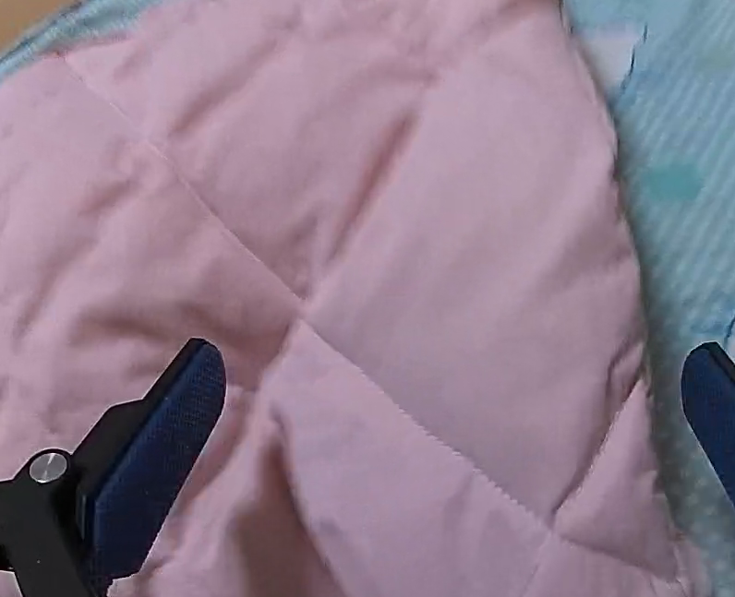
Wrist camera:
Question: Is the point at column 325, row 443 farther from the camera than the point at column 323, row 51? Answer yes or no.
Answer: No

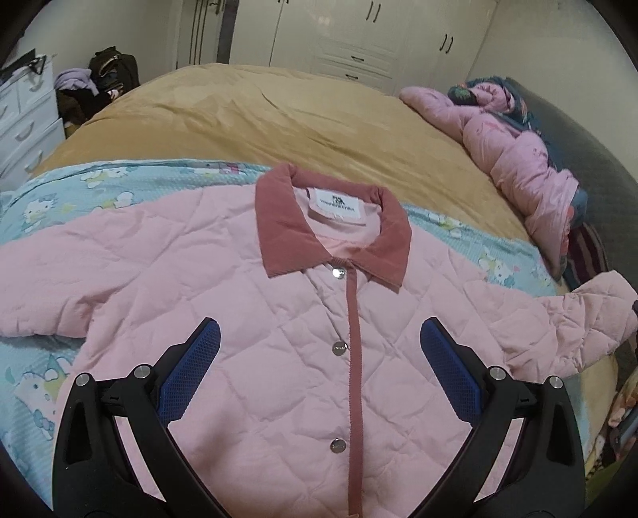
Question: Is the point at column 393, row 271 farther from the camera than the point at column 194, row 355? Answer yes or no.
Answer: Yes

